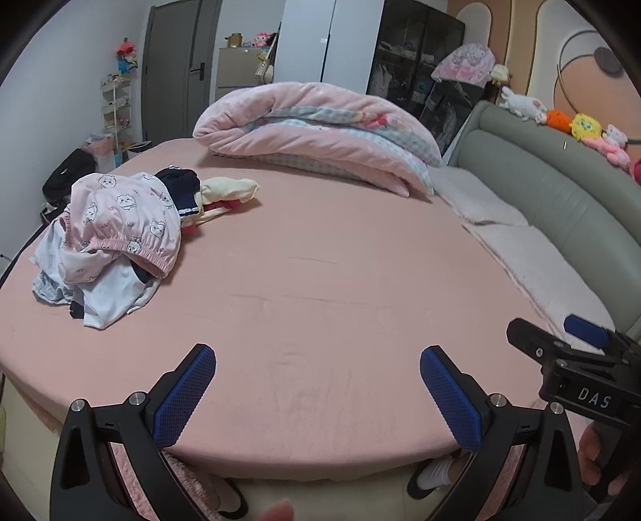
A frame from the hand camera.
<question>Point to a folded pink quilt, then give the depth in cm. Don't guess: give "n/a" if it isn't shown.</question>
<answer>[316, 128], 74.4 centimeters</answer>
